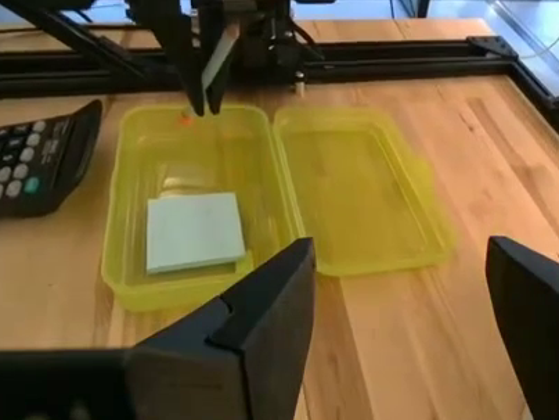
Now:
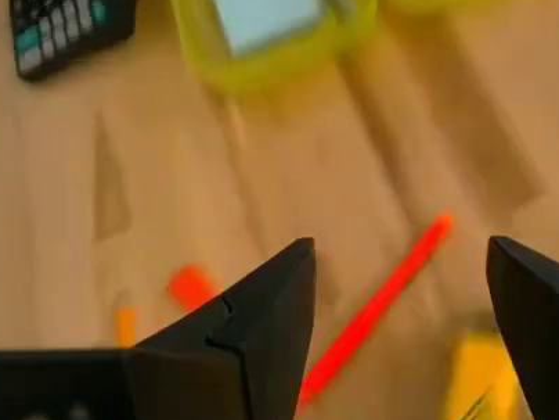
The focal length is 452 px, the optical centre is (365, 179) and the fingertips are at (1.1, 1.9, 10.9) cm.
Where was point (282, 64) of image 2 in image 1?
[187, 293]
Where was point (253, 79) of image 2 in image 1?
[154, 299]
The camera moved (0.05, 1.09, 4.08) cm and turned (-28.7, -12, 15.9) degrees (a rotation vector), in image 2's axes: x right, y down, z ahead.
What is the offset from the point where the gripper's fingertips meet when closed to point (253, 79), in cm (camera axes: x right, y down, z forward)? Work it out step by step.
Match in image 1: (154, 299)
Lens distortion: small, but the shift is too small to rely on once the turn is undone
Estimated depth ≈ 32.4 cm
Right of the camera = (x - centre x) × depth / focal length = (253 - 365) × 32.4 / 452 = -8.0 cm
Down from the camera = (y - centre y) × depth / focal length = (79 - 179) × 32.4 / 452 = -7.2 cm
Offset = (right, down, depth) - fingertips = (-8.0, -7.2, 32.4) - (1.1, 1.9, 10.9) = (-9.1, -9.1, 21.5) cm
Between the fingers? no
